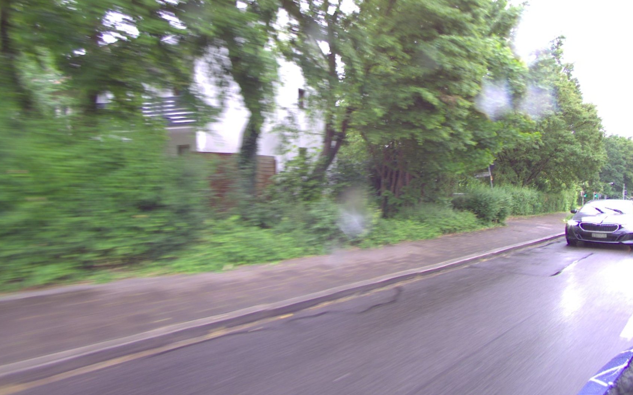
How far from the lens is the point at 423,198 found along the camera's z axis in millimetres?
16141

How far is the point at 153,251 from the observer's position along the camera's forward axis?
6.28 m

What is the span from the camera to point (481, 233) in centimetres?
1345

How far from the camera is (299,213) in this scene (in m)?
9.34

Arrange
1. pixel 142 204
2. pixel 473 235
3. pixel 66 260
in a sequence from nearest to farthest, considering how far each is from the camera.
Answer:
pixel 66 260
pixel 142 204
pixel 473 235

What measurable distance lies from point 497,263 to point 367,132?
4.18 m

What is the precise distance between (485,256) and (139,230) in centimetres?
801

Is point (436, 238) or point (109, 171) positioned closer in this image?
point (109, 171)

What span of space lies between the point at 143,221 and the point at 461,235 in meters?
10.3

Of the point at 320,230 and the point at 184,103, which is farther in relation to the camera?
the point at 320,230

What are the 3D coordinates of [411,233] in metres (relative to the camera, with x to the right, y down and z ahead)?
(2.87, 1.04, 11.35)

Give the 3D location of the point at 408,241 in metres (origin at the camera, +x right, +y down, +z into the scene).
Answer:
(2.61, 1.20, 10.67)

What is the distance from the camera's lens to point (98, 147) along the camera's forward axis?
17.4 ft

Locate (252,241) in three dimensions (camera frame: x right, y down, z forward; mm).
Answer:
(-1240, 816, 7119)

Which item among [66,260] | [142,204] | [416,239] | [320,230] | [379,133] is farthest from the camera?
[416,239]

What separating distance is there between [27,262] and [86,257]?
0.69m

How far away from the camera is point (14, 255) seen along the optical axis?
4.60m

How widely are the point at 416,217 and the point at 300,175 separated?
165 inches

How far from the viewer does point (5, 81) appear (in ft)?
19.4

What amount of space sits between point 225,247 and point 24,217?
10.0 feet

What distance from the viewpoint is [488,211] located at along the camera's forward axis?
1610 cm

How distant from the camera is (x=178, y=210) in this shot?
6.07 meters

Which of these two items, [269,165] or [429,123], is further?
[269,165]
